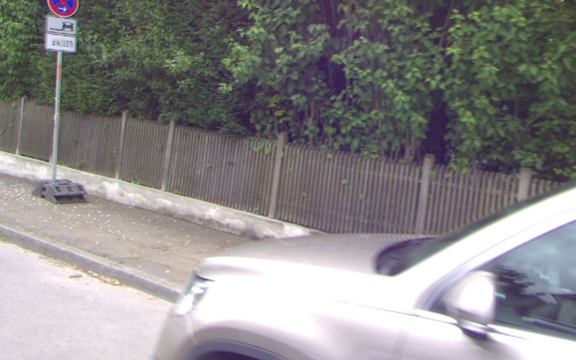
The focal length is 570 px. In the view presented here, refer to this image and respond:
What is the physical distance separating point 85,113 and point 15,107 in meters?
2.01

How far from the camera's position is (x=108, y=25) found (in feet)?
26.9

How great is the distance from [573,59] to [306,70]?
2.85 meters

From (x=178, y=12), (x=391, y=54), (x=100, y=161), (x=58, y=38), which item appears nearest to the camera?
(x=391, y=54)

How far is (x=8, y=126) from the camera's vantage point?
10.3 m

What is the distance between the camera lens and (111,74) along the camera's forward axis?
8.44m

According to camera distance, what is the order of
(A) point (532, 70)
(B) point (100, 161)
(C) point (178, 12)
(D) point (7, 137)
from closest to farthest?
(A) point (532, 70) → (C) point (178, 12) → (B) point (100, 161) → (D) point (7, 137)

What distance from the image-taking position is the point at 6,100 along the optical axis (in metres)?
10.4

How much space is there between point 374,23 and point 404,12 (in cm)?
48

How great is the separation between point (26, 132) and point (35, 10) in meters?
1.97

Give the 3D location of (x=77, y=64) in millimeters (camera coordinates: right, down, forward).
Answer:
(-3099, -1677, 8697)

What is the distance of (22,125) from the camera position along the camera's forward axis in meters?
10.1

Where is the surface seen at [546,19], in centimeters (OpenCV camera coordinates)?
(249, -148, 515)

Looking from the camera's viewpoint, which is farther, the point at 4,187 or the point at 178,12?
the point at 4,187

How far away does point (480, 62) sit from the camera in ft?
16.2

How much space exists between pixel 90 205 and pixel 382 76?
4.68 metres

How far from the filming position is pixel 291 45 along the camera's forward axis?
6235 millimetres

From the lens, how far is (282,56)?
20.1ft

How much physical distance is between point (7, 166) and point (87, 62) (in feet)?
8.89

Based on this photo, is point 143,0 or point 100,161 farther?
point 100,161

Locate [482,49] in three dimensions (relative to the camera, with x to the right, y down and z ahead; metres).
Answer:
(1.74, -1.12, 4.88)

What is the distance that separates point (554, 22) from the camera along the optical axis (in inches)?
191

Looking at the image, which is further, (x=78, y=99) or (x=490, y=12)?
(x=78, y=99)
